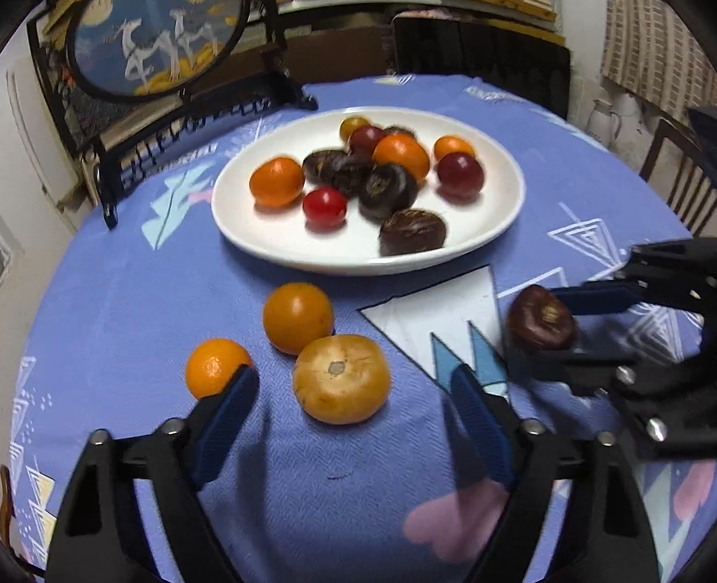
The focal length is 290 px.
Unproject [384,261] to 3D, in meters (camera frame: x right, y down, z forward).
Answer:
(0.013, -0.015, 0.136)

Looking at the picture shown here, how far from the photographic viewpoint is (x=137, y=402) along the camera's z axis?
134mm

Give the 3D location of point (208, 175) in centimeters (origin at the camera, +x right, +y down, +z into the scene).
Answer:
(-18.7, -14.7, 30.3)

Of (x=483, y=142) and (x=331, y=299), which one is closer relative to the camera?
(x=331, y=299)

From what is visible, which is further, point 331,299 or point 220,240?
point 220,240

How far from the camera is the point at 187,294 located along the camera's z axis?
0.609 ft

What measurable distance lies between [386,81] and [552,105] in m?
1.276

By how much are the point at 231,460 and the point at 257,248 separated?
0.378 ft

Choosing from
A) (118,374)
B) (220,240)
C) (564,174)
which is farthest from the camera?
(564,174)

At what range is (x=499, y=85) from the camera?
139.4cm

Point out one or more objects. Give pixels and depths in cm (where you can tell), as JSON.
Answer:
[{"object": "black stand", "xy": [156, 38]}, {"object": "blue patterned cloth", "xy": [123, 313], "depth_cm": 18.1}, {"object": "white oval plate", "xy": [273, 239], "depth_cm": 19.5}, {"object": "dark brown water chestnut", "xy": [541, 319]}]

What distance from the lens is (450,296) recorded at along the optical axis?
16.4cm

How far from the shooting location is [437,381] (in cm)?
13.5

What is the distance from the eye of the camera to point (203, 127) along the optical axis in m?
0.365

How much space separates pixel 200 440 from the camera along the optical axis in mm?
65

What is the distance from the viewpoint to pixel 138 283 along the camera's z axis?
0.201 m

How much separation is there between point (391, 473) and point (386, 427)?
2.3cm

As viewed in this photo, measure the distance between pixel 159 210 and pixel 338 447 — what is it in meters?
0.326
